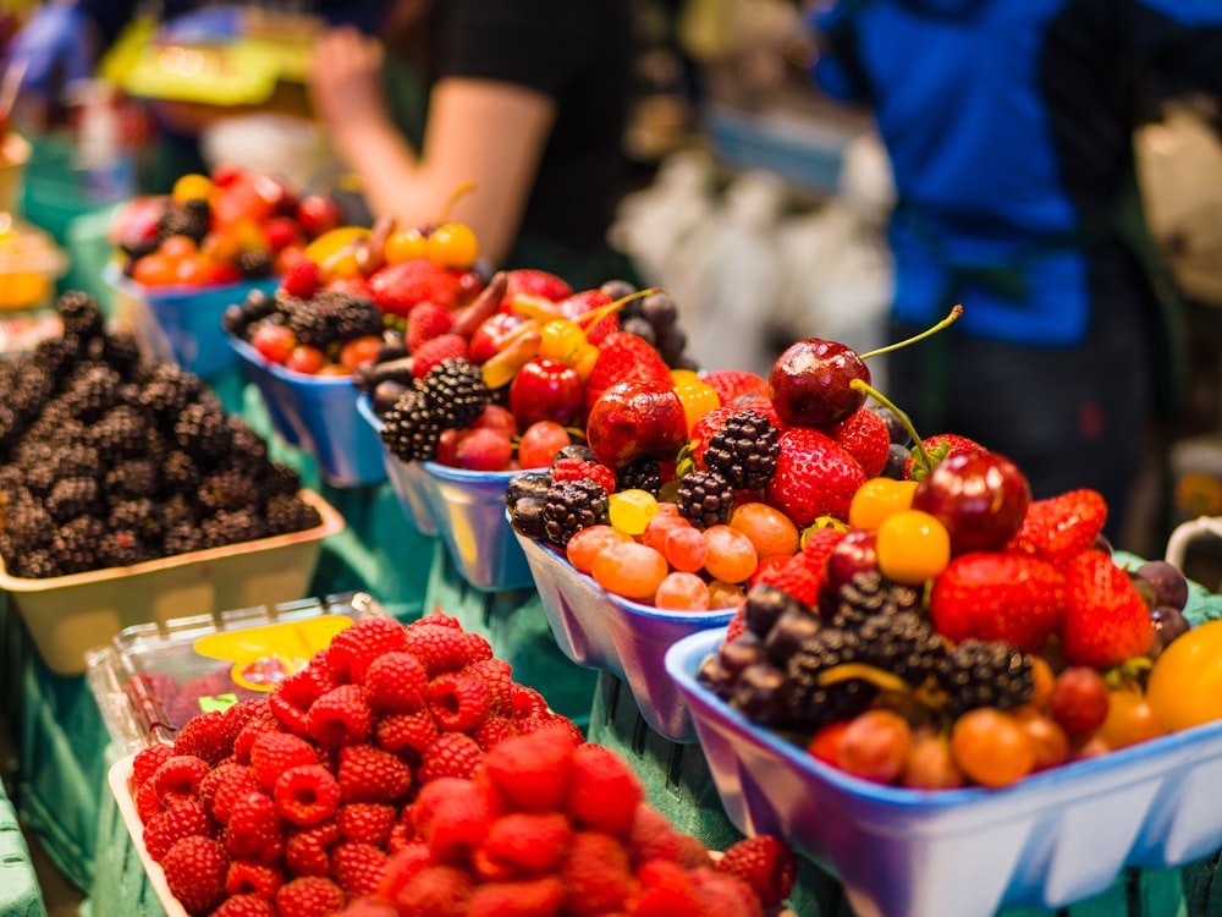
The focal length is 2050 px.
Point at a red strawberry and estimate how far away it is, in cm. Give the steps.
Location: (997, 599)
Edges: (929, 597), (1061, 602)
Apparent span = √((1061 - 929)² + (602 - 597)²) = 132 px
Actual span ≈ 3.8 cm
Distance from the camera = focal length · actual span / apparent span = 2050 · 3.8 / 132 = 59.0 cm
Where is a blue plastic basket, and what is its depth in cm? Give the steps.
Location: (620, 636)
Edges: (515, 533), (695, 734)
Apparent span = √((695 - 515)² + (734 - 533)²) = 270 px
Actual span ≈ 8.8 cm
Distance from the camera = focal length · actual span / apparent span = 2050 · 8.8 / 270 = 66.8 cm
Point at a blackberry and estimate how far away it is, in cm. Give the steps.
Location: (985, 676)
Edges: (937, 677), (1033, 675)
Apparent span = √((1033 - 937)² + (677 - 675)²) = 96 px
Actual span ≈ 2.6 cm
Distance from the camera = focal length · actual span / apparent span = 2050 · 2.6 / 96 = 55.5 cm
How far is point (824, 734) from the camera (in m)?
0.569
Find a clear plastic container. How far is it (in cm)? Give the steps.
Location: (208, 663)
Edges: (98, 702), (376, 602)
Apparent span = √((376 - 98)² + (702 - 602)²) = 295 px
Actual span ≈ 11.7 cm
Distance from the camera = focal length · actual span / apparent span = 2050 · 11.7 / 295 = 81.3 cm
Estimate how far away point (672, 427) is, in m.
0.704
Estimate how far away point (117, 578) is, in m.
0.868
